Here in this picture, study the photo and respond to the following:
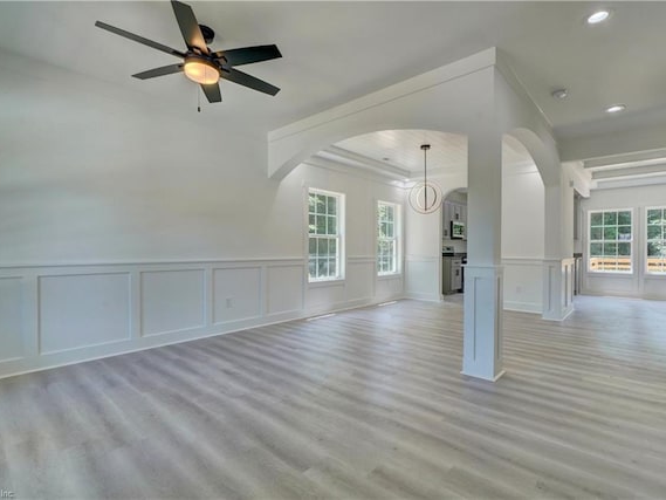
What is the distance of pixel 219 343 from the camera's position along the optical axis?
4.01 metres

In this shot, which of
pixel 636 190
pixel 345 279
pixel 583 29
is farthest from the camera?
pixel 636 190

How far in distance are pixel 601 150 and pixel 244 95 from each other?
16.5ft

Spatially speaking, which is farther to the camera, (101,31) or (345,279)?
(345,279)

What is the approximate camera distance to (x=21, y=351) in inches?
122

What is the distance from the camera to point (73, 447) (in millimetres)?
1938

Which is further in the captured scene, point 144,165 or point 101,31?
point 144,165

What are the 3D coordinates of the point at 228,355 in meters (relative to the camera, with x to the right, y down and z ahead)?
(-1.10, 1.12, 3.56)

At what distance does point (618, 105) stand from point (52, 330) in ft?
21.3

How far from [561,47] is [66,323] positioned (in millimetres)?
5092

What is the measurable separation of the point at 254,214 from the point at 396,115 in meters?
2.51

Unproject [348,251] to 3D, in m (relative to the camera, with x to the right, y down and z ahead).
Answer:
(0.31, 0.02, 6.28)

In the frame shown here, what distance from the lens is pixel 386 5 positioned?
225 centimetres

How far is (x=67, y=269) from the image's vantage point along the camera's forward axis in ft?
10.9

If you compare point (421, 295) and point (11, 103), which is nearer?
point (11, 103)

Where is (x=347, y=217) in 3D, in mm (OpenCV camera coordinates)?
(282, -619, 6228)

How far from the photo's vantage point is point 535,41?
2.54 meters

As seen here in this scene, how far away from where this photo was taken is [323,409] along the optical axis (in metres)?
2.31

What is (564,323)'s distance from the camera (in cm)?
479

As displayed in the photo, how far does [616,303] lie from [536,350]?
4.76 metres

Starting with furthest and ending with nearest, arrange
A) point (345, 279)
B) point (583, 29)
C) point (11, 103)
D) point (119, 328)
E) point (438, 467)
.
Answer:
point (345, 279)
point (119, 328)
point (11, 103)
point (583, 29)
point (438, 467)

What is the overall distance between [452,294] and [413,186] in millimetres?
3062

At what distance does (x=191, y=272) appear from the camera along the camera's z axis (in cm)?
422
